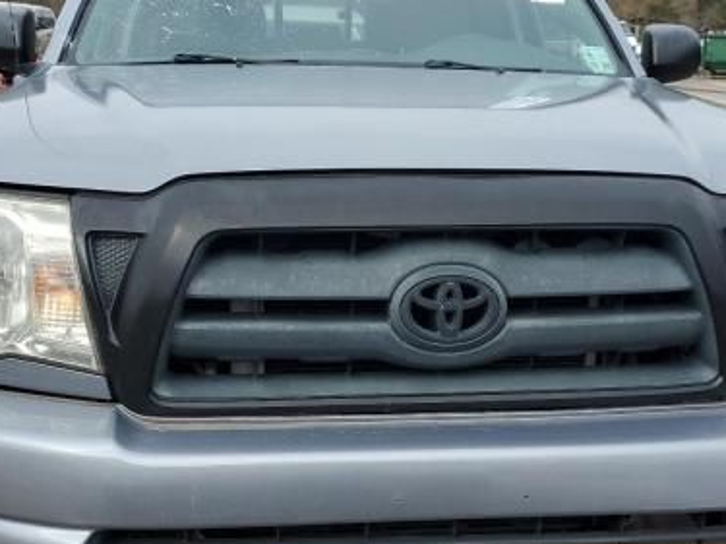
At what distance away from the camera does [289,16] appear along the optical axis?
3.13m

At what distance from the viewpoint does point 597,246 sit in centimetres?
187

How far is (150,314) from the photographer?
1761 mm

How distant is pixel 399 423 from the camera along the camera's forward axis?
5.86ft

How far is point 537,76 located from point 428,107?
80 centimetres

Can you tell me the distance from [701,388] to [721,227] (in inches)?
11.4

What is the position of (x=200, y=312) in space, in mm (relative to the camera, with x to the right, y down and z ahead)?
(-276, 69, 1804)

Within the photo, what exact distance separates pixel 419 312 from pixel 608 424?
38 centimetres

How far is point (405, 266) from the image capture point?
70.3 inches

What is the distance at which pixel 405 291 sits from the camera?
178 cm

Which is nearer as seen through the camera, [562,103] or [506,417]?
[506,417]

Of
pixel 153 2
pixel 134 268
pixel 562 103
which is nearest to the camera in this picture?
pixel 134 268

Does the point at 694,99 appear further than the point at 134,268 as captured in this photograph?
Yes

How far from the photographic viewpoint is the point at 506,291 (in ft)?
5.95

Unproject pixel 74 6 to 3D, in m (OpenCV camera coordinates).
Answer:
(-0.86, -0.79, 3.19)

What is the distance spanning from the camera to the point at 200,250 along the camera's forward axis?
176 centimetres

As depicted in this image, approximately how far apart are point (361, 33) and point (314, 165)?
144 centimetres

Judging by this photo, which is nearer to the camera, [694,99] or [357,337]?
[357,337]

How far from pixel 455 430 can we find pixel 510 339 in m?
0.18

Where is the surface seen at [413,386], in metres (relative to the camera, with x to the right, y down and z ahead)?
(0.09, 0.20, 1.82)

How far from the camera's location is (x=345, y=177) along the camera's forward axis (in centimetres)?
179

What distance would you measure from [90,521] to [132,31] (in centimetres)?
176

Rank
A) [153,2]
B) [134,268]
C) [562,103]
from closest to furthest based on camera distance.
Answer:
[134,268], [562,103], [153,2]
